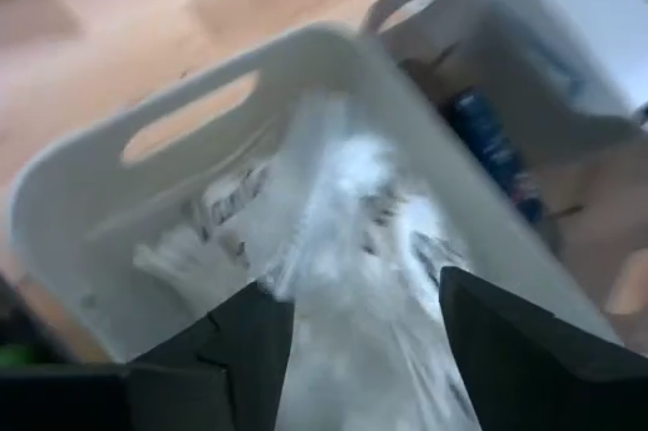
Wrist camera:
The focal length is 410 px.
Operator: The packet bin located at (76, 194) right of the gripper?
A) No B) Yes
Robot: A)
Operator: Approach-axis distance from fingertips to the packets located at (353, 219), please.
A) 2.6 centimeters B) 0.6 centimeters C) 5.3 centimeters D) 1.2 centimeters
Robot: C)
